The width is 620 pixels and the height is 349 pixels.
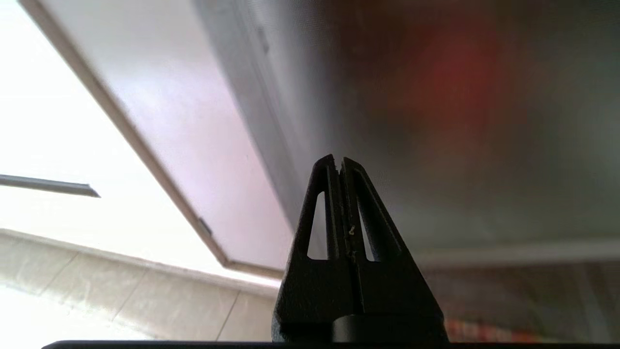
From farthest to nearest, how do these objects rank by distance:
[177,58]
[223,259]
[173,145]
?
[223,259] > [173,145] > [177,58]

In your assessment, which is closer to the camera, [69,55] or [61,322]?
[69,55]

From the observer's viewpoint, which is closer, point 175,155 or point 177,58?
point 177,58

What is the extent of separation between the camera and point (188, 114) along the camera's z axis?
0.789 m

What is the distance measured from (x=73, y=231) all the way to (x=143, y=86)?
1.378 m

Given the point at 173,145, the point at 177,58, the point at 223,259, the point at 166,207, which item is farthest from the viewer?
the point at 223,259

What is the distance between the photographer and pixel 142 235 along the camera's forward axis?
139.6cm

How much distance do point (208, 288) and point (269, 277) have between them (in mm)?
407

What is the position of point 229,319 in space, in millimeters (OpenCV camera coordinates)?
(-362, 640, 1380)

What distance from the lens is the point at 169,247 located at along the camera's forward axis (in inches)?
55.11

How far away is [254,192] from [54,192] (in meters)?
1.102

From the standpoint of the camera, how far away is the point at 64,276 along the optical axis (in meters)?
1.783

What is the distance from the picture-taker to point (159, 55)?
2.248 feet

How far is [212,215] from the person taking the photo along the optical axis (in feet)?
3.711

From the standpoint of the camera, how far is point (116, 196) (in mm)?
1197

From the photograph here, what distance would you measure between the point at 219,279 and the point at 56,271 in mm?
1118

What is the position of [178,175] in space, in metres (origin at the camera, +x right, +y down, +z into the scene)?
(-0.427, 0.002, 1.009)

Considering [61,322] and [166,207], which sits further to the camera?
[61,322]

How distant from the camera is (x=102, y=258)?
1.814 metres

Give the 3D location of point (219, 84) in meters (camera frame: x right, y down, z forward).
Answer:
(-0.204, -0.198, 0.691)

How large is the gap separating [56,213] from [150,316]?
2.364ft

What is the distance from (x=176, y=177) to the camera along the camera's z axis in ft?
3.363

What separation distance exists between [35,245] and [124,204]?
4.536 ft
